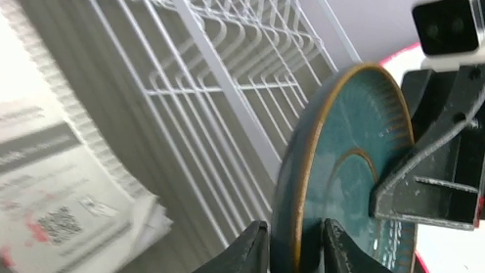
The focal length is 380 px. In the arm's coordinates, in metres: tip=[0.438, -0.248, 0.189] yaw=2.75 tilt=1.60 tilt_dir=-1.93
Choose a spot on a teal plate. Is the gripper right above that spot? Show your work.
Teal plate: pixel (352, 130)
Where the gripper would land: (293, 228)
Error right in the image ≈ 0.009 m
Error up in the image ≈ 0.042 m
Image right, in the arm's axes = (cos(yaw), sin(yaw)) = (cos(2.75), sin(2.75)) = (-0.924, 0.382)
Image up, in the arm's axes = (-sin(yaw), cos(yaw)) = (-0.382, -0.924)
Move = error right × image right + error up × image up = 0.009 × (-0.924, 0.382) + 0.042 × (-0.382, -0.924) = (-0.024, -0.035) m
Goal = tip + move = (0.438, -0.248) + (-0.024, -0.035) = (0.414, -0.283) m
Distance to move = √((-0.024)² + (-0.035)²) = 0.042 m
Lined up (within 0.02 m)? 0.042 ≥ 0.02, so no
